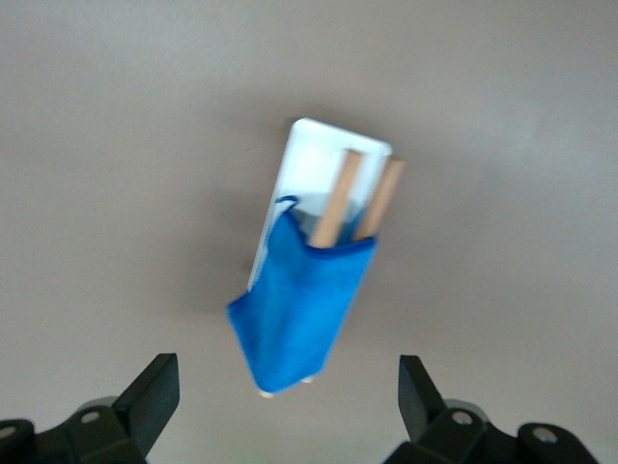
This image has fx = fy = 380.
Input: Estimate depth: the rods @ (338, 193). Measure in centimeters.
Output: ~28.8 centimetres
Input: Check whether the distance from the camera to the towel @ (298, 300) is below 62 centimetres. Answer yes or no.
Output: Yes
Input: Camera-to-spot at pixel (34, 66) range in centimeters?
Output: ~34.4 centimetres
